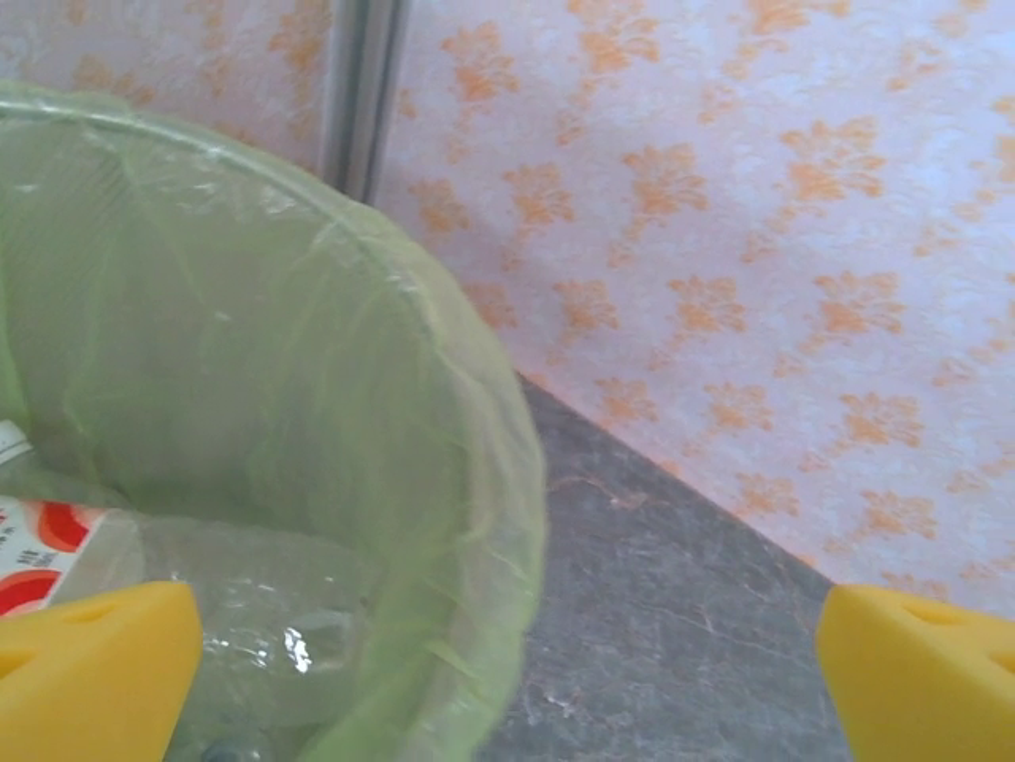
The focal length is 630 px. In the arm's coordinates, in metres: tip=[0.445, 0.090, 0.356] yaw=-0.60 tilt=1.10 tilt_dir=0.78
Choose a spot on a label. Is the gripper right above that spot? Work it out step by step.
Label: at (43, 535)
Where the gripper would land: (416, 686)
Gap right in the image ≈ -0.121 m
Gap up in the image ≈ 0.059 m
Image right, in the arm's axes = (cos(yaw), sin(yaw)) = (cos(-0.60), sin(-0.60)) = (0.825, -0.565)
Image up, in the arm's axes = (-sin(yaw), cos(yaw)) = (0.565, 0.825)
Move = gap right * image right + gap up * image up = -0.121 * (0.825, -0.565) + 0.059 * (0.565, 0.825) = (-0.066, 0.117) m
Goal = tip + move = (0.445, 0.090) + (-0.066, 0.117) = (0.379, 0.207) m
Length of the move = sqrt((-0.066)^2 + 0.117^2) = 0.134 m
Lined up (within 0.02 m)? 0.134 >= 0.02, so no
